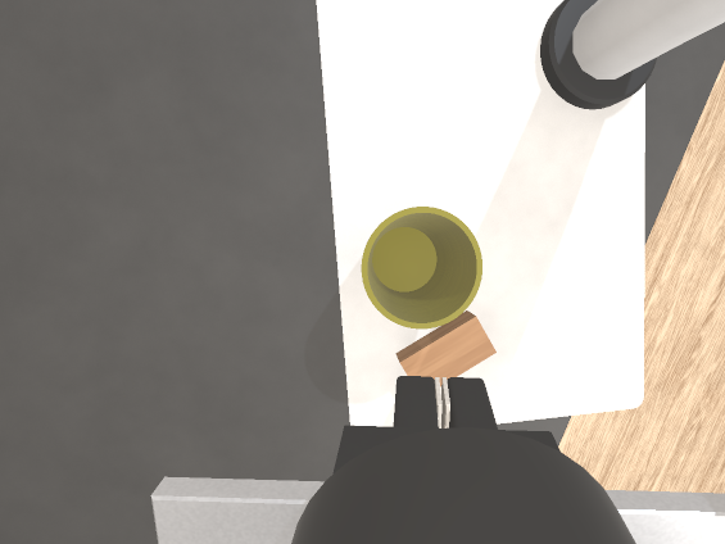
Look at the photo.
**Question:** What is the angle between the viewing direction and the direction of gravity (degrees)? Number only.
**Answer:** 5

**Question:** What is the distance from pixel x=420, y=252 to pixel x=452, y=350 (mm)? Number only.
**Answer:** 81

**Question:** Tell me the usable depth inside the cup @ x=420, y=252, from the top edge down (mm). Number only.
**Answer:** 90

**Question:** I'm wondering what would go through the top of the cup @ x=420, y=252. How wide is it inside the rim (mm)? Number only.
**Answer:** 68

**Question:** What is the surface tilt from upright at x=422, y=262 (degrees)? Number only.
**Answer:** 90

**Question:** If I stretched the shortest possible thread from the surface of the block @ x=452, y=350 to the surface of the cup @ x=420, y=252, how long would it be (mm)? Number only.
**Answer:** 32

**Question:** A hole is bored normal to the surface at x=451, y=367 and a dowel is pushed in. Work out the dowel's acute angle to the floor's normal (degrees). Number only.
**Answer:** 0

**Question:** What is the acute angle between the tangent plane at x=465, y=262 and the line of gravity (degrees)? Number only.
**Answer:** 4

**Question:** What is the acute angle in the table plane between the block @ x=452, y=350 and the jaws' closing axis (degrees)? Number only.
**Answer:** 32

